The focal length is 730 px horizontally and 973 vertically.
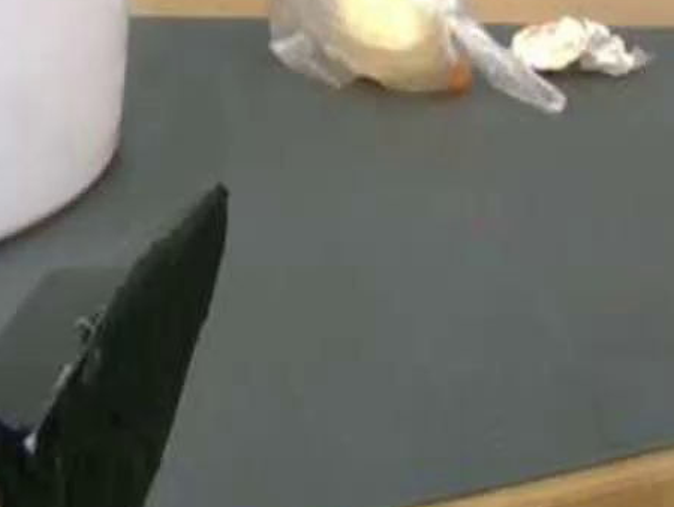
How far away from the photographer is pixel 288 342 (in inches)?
9.28

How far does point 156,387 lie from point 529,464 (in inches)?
4.88

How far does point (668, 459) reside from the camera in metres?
0.200

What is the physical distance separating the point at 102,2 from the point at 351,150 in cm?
12.4

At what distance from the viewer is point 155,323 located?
0.105 metres

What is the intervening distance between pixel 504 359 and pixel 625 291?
0.067 meters

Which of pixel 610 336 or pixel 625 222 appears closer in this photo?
pixel 610 336

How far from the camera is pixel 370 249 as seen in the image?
0.282 metres

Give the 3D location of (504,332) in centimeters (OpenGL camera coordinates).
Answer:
(5.8, -2.0, -24.4)

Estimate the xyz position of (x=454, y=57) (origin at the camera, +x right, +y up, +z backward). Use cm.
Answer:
(7.0, 8.6, -41.9)

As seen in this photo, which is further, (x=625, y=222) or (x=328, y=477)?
(x=625, y=222)

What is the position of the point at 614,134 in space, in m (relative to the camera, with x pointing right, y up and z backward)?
(0.157, 0.050, -0.390)

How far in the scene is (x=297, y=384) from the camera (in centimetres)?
22.1

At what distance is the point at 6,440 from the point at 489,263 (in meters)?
0.220

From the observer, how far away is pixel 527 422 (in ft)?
0.689

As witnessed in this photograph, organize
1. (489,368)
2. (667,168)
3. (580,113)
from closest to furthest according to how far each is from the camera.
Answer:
(489,368) → (667,168) → (580,113)

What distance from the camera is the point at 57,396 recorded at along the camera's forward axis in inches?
3.27

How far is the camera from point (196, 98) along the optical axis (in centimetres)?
39.5

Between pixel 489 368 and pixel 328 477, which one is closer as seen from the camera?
pixel 328 477

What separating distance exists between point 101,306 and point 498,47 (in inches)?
14.06

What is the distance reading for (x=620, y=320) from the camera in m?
0.252

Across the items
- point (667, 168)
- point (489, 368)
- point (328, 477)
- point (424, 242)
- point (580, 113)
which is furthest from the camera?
point (580, 113)

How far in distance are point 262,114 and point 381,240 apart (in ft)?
0.390
